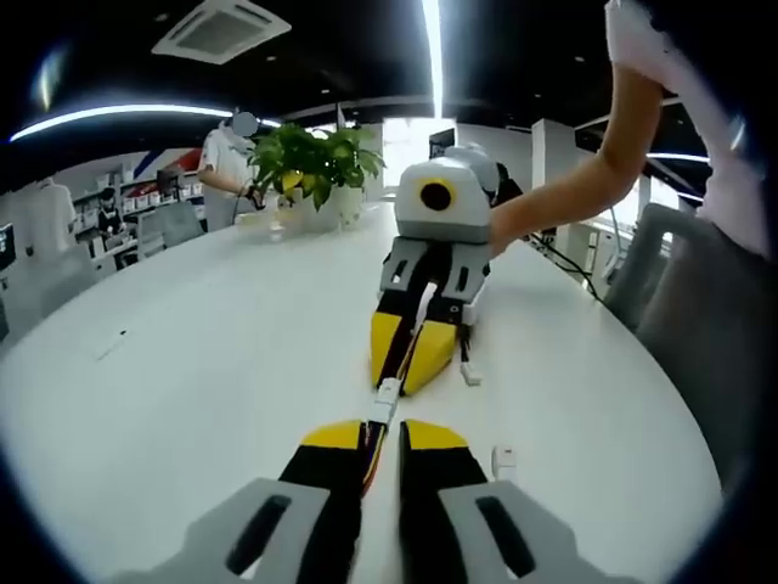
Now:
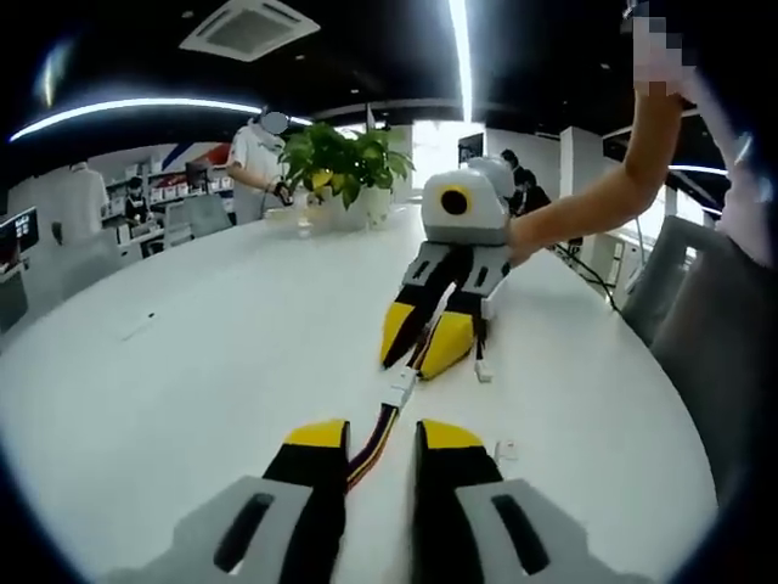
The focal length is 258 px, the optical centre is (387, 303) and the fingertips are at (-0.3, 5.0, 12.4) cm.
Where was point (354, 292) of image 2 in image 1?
[329, 296]
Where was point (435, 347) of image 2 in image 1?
[420, 355]
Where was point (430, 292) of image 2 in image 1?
[413, 298]
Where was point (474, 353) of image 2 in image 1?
[459, 355]
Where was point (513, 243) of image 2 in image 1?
[493, 239]
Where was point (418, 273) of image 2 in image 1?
[397, 274]
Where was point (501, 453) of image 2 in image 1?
[498, 460]
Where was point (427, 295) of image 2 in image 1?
[410, 302]
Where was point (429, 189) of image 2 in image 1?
[408, 182]
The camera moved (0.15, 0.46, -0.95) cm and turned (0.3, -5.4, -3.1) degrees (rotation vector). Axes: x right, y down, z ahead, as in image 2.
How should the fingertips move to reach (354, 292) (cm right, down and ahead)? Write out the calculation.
Same point in image 1: (329, 296)
Lens distortion: small
Corrected for the turn = (329, 296) rotated by (-0.3, 5.4, 3.1) degrees = (354, 295)
Disparity in y = 295 - 292 = 3 px, too small to triangulate
Depth ≈ 29.4 cm
Right of the camera = (x - centre x) × depth / focal length = (354 - 387) × 29.4 / 258 = -3.8 cm
Down from the camera = (y - centre y) × depth / focal length = (292 - 303) × 29.4 / 258 = -1.3 cm
From the fingertips = (right, down, depth) - fingertips = (-3.8, -1.3, 29.4) - (-0.3, 5.0, 12.4) = (-3.5, -6.3, 17.0) cm
Between the fingers? no
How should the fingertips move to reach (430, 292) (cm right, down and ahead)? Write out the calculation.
Same point in image 1: (413, 298)
Lens distortion: small
Corrected for the turn = (413, 298) rotated by (-0.3, 5.4, 3.1) degrees = (438, 301)
Disparity in y = 301 - 292 = 9 px, too small to triangulate
Depth ≈ 20.2 cm
Right of the camera = (x - centre x) × depth / focal length = (430 - 387) × 20.2 / 258 = 3.4 cm
Down from the camera = (y - centre y) × depth / focal length = (292 - 303) × 20.2 / 258 = -0.9 cm
From the fingertips = (right, down, depth) - fingertips = (3.4, -0.9, 20.2) - (-0.3, 5.0, 12.4) = (3.7, -5.9, 7.8) cm
Between the fingers? no
